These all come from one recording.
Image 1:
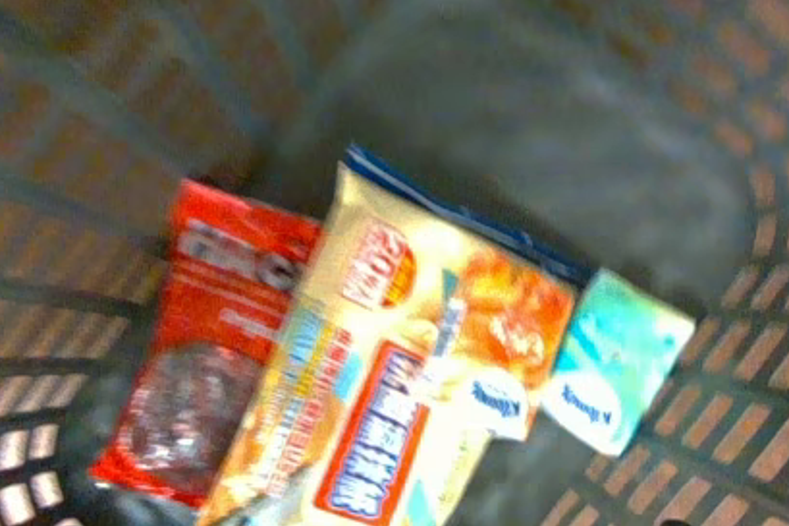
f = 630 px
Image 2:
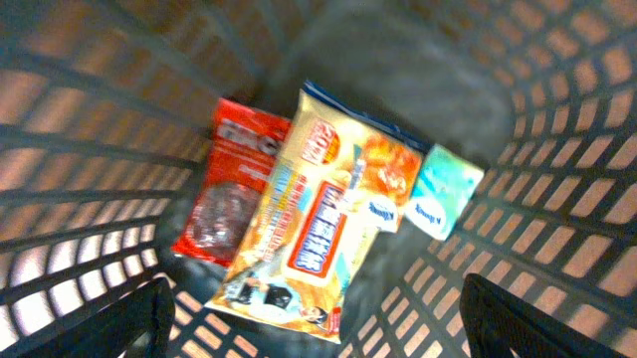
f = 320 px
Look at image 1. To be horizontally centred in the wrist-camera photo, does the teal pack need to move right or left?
Left.
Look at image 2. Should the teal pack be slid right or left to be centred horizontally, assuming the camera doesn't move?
Left.
